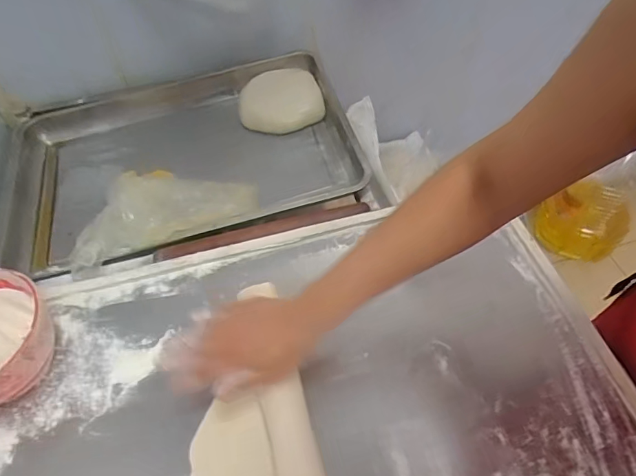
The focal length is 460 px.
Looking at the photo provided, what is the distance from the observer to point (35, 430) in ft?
1.647

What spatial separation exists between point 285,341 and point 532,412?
28.0 cm

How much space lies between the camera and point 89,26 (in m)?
0.956

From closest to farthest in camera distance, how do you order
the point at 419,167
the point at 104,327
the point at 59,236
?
the point at 104,327 → the point at 59,236 → the point at 419,167

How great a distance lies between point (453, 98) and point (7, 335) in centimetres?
111.0

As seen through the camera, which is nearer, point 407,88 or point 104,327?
point 104,327

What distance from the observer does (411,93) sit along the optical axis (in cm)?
114.0

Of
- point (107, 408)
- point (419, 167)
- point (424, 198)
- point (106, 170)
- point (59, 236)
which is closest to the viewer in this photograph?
point (424, 198)

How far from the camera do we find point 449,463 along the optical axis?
1.533 ft

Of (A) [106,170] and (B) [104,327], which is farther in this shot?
(A) [106,170]

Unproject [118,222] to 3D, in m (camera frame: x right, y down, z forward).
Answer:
(-0.295, -0.023, 0.678)

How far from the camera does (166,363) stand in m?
0.464

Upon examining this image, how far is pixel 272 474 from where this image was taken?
0.459 metres

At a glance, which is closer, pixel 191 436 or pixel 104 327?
pixel 191 436

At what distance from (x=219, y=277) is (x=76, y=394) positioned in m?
0.212

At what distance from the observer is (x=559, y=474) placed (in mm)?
458

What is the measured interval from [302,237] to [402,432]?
0.282m

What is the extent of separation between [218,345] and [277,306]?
2.81 inches

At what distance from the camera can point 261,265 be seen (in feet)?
2.062

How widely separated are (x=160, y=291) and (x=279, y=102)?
1.394 ft

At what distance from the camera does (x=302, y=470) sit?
0.459 meters

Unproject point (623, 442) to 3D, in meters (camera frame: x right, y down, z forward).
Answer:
(0.316, 0.211, 0.473)

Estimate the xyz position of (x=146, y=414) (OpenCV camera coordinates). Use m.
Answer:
(-0.193, 0.198, 0.515)
